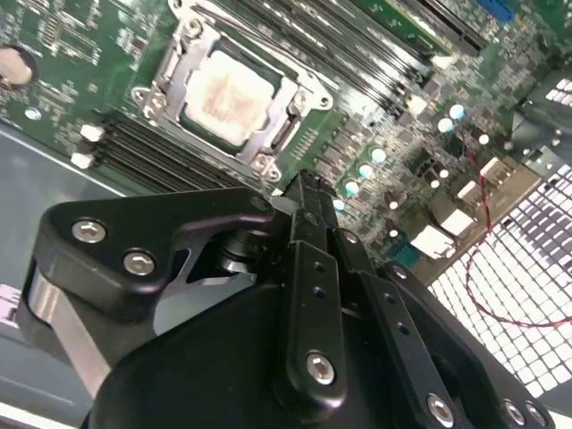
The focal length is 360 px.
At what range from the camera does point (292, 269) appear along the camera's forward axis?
0.087m

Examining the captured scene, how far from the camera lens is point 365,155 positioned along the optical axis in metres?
0.222

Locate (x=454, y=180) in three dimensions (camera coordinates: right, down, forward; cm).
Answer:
(11.0, -2.1, 22.7)

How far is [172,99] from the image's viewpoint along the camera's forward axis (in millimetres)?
202

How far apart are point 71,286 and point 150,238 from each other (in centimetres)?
1.7

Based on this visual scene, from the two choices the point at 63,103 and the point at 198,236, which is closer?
the point at 198,236

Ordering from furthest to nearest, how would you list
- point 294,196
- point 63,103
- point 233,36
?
1. point 63,103
2. point 233,36
3. point 294,196

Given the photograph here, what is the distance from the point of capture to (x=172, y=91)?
20.0cm

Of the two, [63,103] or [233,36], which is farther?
[63,103]

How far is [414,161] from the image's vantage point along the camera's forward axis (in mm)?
223

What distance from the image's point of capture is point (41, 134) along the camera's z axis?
0.223m

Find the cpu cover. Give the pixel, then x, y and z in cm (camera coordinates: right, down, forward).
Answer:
(299,89), at (0.9, -7.0, 20.0)

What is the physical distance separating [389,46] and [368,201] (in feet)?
0.314

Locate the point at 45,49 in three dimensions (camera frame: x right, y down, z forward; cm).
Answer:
(-13.5, -9.2, 19.8)

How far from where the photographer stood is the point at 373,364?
78 millimetres

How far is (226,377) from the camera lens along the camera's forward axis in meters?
0.061

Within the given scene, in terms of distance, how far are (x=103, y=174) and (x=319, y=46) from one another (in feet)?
0.522

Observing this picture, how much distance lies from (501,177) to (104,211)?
21.6cm
